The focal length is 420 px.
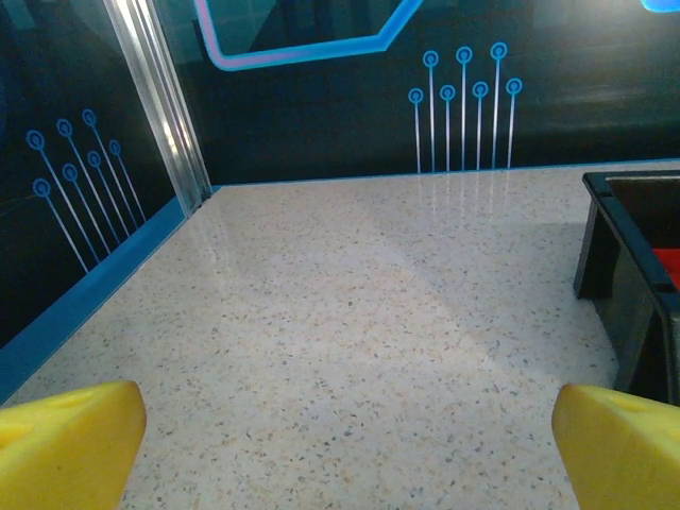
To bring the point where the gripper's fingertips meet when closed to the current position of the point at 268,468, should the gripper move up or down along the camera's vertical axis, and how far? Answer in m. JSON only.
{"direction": "down", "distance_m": 0.076}

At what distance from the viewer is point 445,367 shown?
0.822 ft

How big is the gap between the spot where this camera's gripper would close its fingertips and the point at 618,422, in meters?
0.052

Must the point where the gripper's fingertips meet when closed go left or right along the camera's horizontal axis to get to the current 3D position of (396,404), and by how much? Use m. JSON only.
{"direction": "right", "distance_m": 0.031}

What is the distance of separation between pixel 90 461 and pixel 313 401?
0.177 m

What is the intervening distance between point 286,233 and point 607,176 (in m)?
0.281

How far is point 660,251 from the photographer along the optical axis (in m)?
0.274

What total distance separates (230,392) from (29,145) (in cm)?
30.4

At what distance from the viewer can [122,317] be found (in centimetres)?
34.2

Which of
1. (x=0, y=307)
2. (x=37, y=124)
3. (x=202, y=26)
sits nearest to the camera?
(x=0, y=307)

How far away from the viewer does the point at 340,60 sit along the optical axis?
490mm

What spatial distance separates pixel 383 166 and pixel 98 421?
0.504 metres

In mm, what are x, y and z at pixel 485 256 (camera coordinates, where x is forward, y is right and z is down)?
(343, 120, 2)

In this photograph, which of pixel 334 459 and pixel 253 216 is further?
pixel 253 216

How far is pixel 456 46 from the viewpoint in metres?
0.461

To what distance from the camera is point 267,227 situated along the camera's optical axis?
443 millimetres

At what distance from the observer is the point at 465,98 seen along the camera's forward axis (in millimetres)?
486

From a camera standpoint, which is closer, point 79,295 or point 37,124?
point 37,124

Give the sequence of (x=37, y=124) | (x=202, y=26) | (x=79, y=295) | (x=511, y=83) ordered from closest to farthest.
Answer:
(x=37, y=124), (x=79, y=295), (x=511, y=83), (x=202, y=26)

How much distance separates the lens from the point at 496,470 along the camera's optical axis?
0.194 metres

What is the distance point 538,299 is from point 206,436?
23.4 cm

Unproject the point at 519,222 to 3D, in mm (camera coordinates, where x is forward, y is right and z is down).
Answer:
(381, 166, -29)

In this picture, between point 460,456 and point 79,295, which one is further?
point 79,295

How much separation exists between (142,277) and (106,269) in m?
0.092

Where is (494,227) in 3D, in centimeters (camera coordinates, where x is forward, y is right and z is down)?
(37.8, 14.2, -2.4)

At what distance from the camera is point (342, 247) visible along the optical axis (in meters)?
0.386

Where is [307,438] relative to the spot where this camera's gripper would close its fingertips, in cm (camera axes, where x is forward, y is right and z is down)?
(13.0, -1.9, 6.5)
